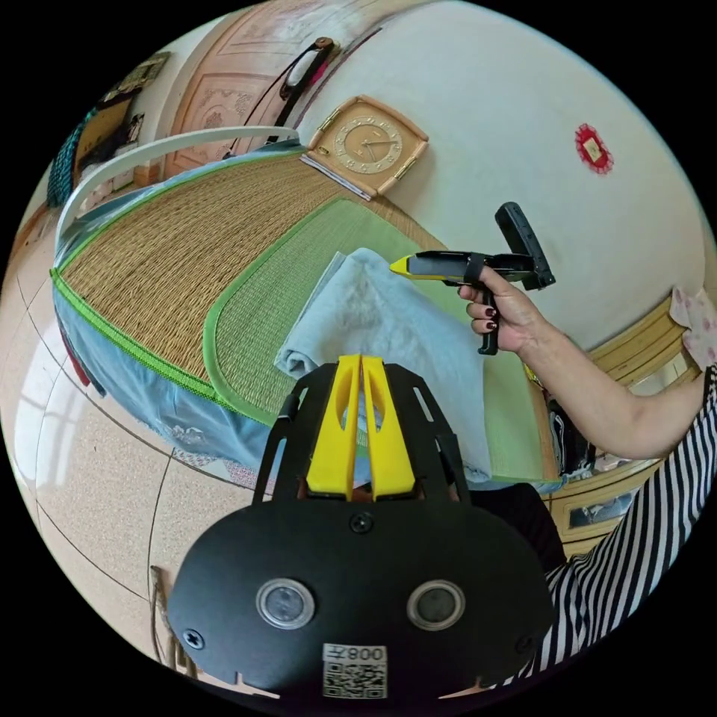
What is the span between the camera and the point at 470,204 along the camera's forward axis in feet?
3.01

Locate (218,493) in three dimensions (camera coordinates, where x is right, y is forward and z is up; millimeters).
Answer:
(-722, 786, -638)

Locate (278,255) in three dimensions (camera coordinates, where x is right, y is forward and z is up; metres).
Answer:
(-0.198, 0.431, 0.260)

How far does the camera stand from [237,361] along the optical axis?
0.982ft

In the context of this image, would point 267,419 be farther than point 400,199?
No

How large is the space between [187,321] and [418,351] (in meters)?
0.48

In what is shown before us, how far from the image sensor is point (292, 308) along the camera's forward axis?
0.40m

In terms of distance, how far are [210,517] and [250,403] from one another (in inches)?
39.17

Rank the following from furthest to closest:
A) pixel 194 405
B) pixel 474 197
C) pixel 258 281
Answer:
pixel 474 197, pixel 258 281, pixel 194 405

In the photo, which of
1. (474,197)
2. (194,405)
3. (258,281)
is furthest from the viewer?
(474,197)

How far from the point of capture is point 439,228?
3.602ft

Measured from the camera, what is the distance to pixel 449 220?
1042 millimetres

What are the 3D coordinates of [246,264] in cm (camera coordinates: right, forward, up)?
(-24.5, 37.5, 21.7)

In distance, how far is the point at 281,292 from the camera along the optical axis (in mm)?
400

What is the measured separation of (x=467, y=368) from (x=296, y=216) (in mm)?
700

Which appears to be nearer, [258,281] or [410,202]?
[258,281]

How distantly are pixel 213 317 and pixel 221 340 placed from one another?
47mm

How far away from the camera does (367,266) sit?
19.42 inches

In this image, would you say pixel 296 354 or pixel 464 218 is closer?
pixel 296 354

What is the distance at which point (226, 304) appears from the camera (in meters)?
0.32

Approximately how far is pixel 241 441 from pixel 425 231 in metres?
1.44

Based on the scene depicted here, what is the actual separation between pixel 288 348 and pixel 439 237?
52.29 inches

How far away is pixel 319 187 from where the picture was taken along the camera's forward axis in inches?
27.35
